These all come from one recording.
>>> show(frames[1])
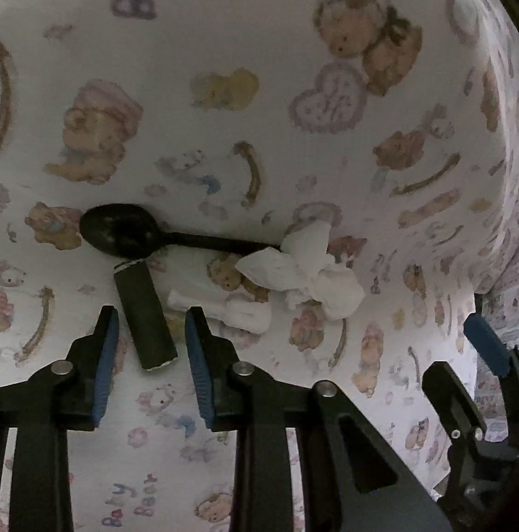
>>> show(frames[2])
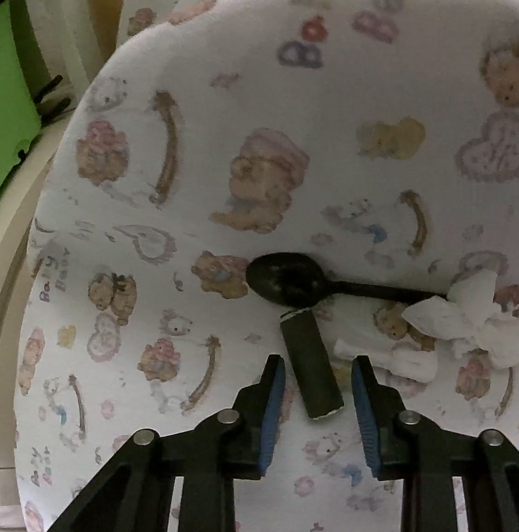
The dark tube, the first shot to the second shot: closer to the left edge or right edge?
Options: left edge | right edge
right edge
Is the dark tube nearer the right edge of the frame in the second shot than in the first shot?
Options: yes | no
yes
